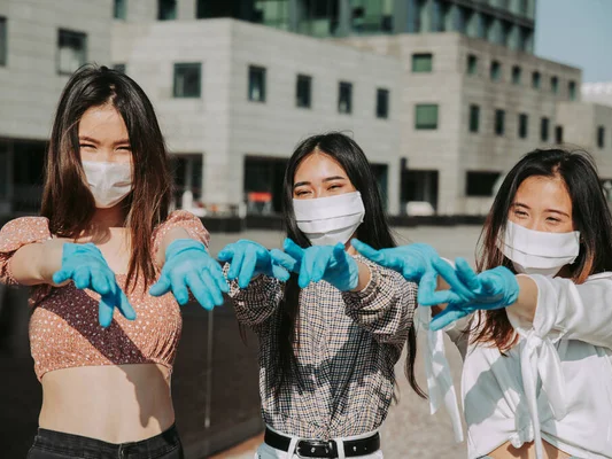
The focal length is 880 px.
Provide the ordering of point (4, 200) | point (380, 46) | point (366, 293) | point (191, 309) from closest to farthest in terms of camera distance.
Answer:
1. point (366, 293)
2. point (191, 309)
3. point (4, 200)
4. point (380, 46)

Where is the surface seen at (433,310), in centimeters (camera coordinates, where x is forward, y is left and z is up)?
(295, -43, -27)

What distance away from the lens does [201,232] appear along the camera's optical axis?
2.61m

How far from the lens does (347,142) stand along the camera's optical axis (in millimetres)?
2890

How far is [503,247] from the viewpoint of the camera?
2.73 meters

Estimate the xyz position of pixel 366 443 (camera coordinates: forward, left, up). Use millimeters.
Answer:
(2720, -189, -666)

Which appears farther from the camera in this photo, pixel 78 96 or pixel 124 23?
pixel 124 23

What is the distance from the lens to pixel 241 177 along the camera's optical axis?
122 ft

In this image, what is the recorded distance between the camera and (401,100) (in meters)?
50.1

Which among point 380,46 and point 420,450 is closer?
point 420,450

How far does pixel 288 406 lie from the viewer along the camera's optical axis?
274cm

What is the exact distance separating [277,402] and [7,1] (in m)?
30.1

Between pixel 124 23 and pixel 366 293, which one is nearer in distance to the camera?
pixel 366 293

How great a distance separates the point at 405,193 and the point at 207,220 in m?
26.1

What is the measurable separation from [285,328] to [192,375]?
2.91 metres

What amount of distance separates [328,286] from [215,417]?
11.0 ft

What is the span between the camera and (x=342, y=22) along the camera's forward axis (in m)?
52.3

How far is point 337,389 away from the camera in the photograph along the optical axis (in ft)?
8.98

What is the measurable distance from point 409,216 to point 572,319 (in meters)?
39.0

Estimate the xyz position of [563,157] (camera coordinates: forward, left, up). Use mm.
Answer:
(2782, -818, 228)

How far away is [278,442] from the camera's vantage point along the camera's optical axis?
8.95 feet

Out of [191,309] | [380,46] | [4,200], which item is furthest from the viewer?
[380,46]

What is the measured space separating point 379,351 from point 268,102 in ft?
118
